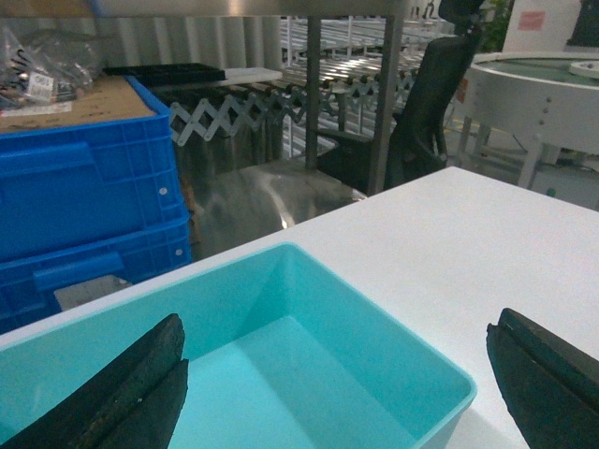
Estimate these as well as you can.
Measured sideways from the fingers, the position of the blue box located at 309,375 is 7 mm left.
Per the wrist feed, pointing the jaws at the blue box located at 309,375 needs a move down.
